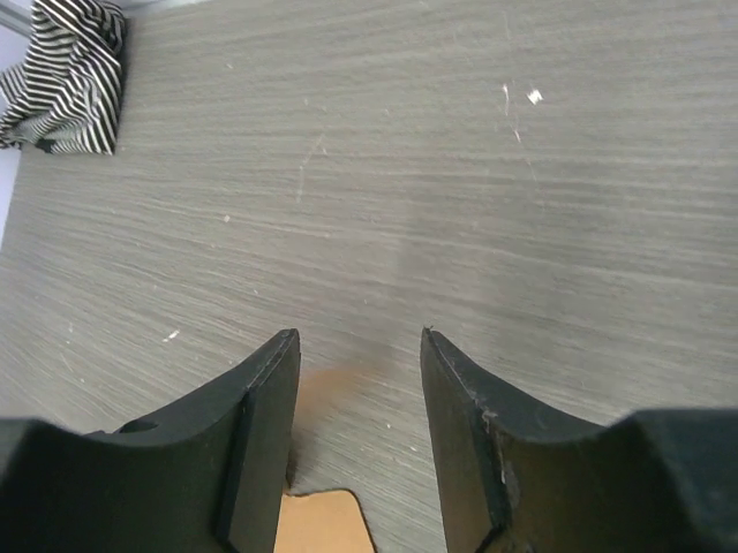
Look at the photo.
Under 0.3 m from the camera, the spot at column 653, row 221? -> yes
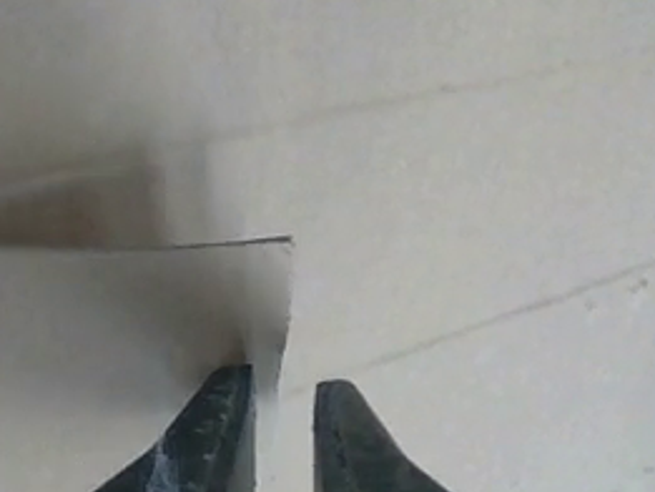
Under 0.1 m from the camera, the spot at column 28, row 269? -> no
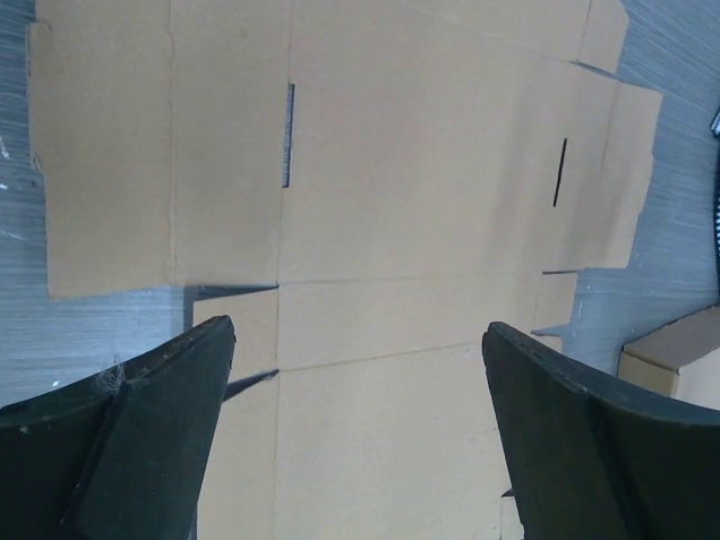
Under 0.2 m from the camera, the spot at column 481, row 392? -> no
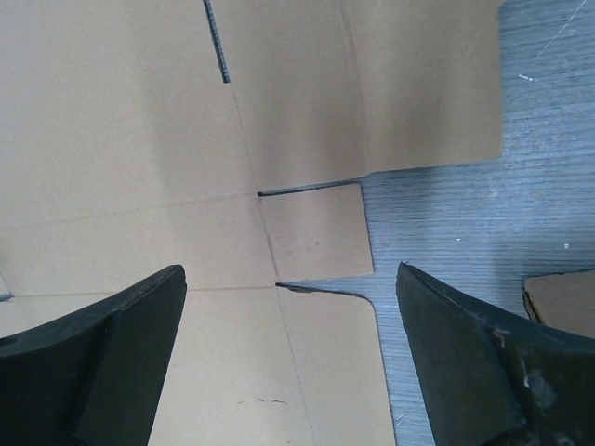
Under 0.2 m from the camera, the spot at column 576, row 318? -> yes
